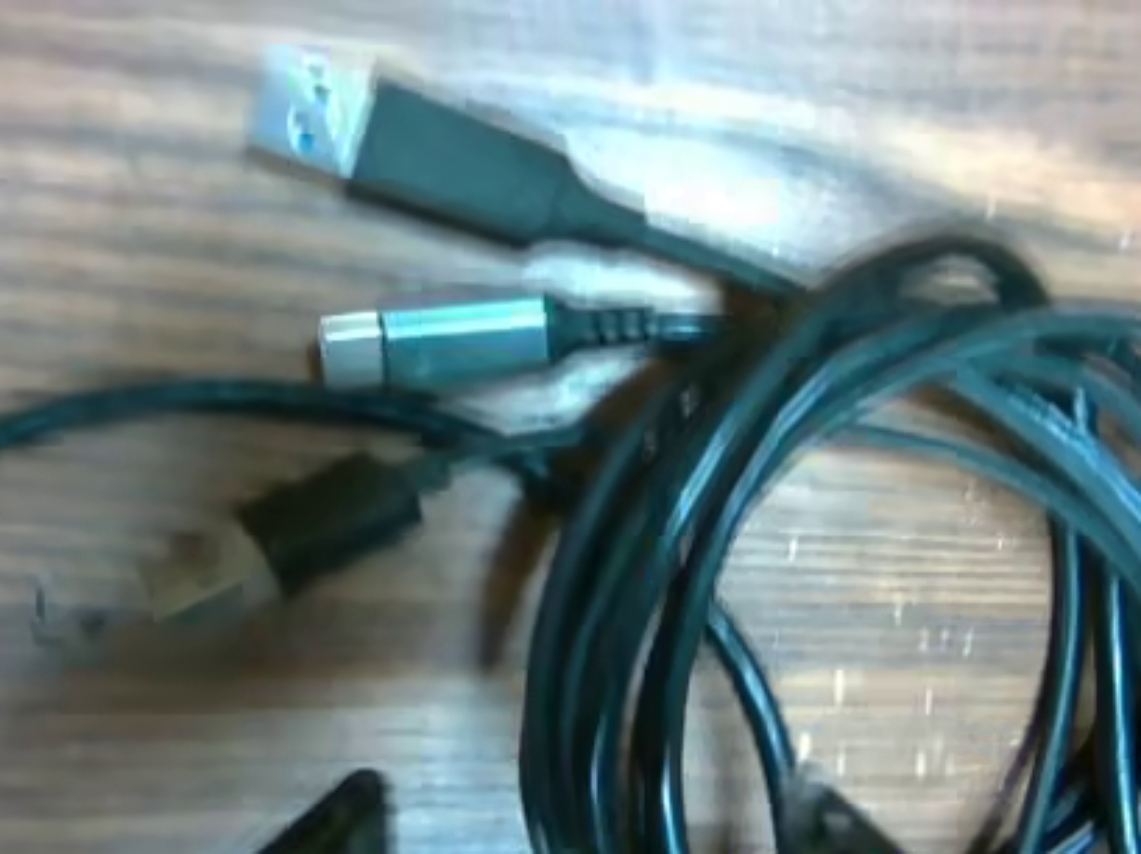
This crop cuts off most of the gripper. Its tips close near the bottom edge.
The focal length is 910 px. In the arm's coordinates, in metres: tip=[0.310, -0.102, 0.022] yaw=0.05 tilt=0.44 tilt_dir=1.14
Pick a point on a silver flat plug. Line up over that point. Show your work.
Silver flat plug: pixel (311, 104)
Where the gripper would land: (570, 780)
Gap right in the image ≈ -0.030 m
Gap up in the image ≈ 0.081 m
Image right, in the arm's axes = (cos(yaw), sin(yaw)) = (cos(0.05), sin(0.05)) = (0.999, 0.050)
Image up, in the arm's axes = (-sin(yaw), cos(yaw)) = (-0.050, 0.999)
Move = gap right · image right + gap up · image up = -0.030 · (0.999, 0.050) + 0.081 · (-0.050, 0.999) = (-0.034, 0.079) m
Target = tip + move = (0.310, -0.102) + (-0.034, 0.079) = (0.276, -0.023) m
Length of the move = √((-0.034)² + 0.079²) = 0.086 m
Lined up to begin with (within 0.02 m)? 0.086 ≥ 0.02, so no
